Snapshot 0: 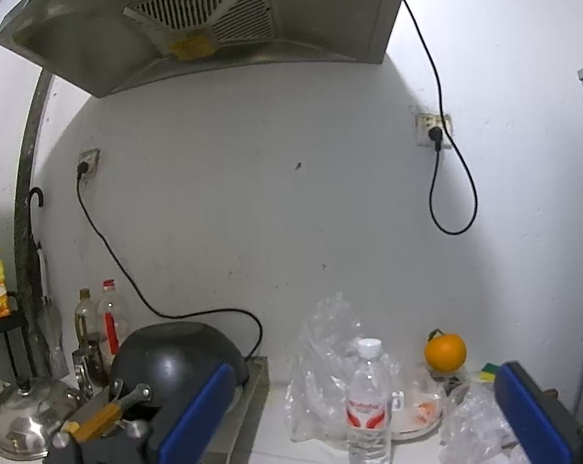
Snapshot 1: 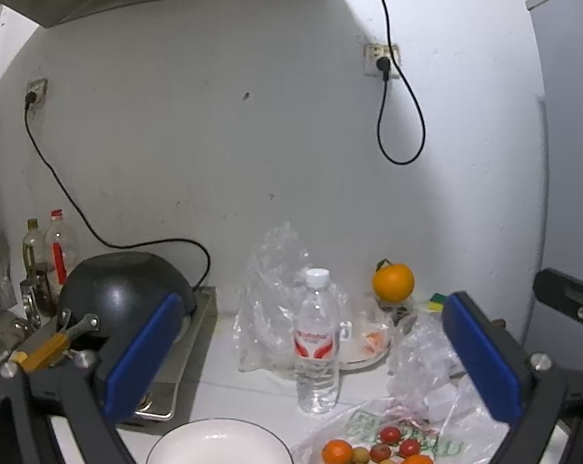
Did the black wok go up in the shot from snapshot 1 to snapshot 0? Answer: no
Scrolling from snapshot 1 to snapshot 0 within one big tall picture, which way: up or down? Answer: up
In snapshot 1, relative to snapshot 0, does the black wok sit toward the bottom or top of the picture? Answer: top
